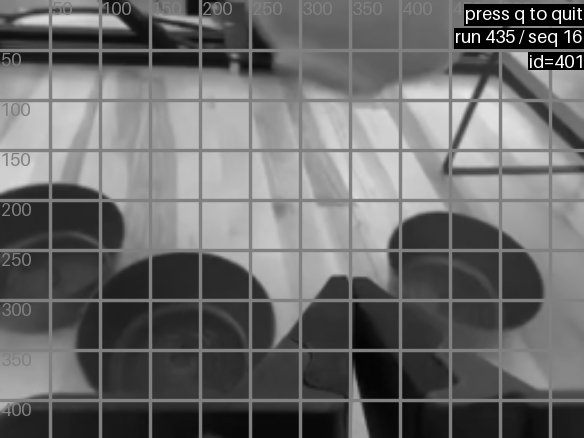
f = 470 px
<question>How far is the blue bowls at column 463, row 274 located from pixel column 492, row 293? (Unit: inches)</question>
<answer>1.1 inches</answer>
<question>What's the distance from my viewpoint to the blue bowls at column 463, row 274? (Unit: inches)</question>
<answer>15.6 inches</answer>
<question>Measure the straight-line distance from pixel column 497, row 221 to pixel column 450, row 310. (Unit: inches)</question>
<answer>5.3 inches</answer>
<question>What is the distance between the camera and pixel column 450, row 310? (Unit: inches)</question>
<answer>14.5 inches</answer>
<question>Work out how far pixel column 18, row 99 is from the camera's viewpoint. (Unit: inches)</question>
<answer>20.6 inches</answer>
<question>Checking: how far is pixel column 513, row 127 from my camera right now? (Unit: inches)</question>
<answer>23.6 inches</answer>
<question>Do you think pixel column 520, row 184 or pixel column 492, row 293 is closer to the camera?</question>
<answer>Pixel column 492, row 293</answer>
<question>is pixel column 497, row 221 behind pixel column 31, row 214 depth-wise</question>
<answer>Yes</answer>
